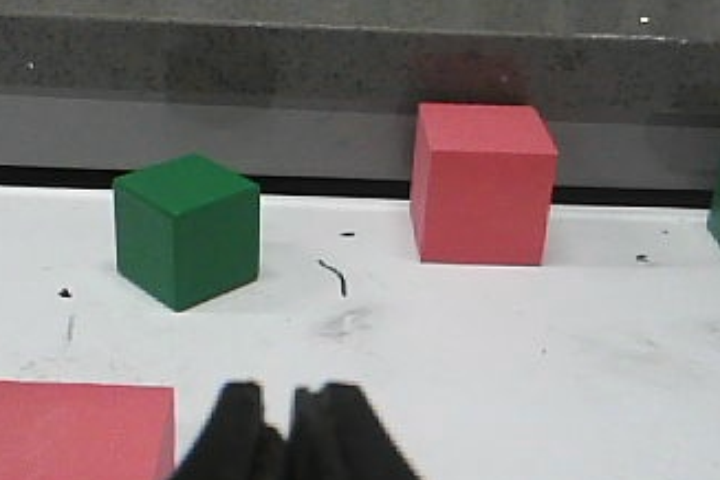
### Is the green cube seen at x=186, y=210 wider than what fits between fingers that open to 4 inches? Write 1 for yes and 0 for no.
0

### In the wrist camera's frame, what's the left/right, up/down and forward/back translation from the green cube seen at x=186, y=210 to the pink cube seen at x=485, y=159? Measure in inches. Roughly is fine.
right: 5, up: 1, forward: 2

